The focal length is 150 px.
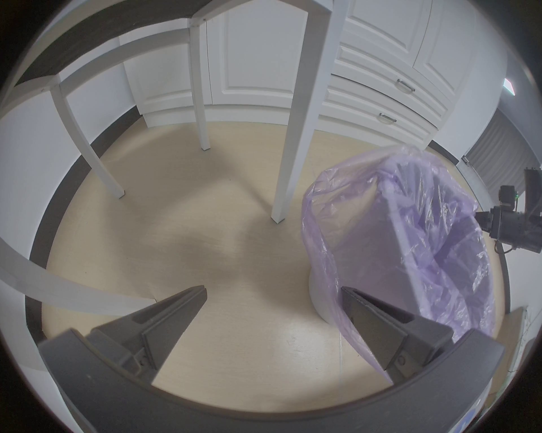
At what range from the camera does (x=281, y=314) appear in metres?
0.238

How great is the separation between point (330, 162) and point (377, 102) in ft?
1.297

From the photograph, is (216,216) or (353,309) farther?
(216,216)

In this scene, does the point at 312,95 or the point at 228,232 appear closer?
the point at 312,95

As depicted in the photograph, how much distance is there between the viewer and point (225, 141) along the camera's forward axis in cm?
50.2

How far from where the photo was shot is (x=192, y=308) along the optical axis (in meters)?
0.073

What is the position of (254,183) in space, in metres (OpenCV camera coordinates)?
(-0.045, -0.093, 0.398)

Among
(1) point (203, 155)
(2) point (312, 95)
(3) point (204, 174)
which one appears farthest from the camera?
(1) point (203, 155)

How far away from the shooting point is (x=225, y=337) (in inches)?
8.13

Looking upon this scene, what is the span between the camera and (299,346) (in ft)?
0.687

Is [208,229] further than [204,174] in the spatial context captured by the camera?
No

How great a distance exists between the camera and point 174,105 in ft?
1.566

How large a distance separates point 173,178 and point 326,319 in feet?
1.740

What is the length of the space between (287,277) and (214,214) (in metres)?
0.217

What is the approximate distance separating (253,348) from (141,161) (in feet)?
2.209

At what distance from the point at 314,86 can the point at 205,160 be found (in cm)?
41.9

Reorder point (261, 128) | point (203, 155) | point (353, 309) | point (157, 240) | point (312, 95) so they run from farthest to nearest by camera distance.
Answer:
point (261, 128) → point (203, 155) → point (157, 240) → point (312, 95) → point (353, 309)

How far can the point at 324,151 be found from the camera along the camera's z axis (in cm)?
52.6

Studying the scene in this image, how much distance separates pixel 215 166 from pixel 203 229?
21.6 centimetres

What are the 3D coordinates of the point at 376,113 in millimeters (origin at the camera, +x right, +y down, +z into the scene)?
(488, -478, 490)

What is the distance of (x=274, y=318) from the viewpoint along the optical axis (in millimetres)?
234

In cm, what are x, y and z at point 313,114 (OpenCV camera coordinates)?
(4.7, -11.3, 13.7)

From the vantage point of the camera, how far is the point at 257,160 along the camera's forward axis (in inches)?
17.91
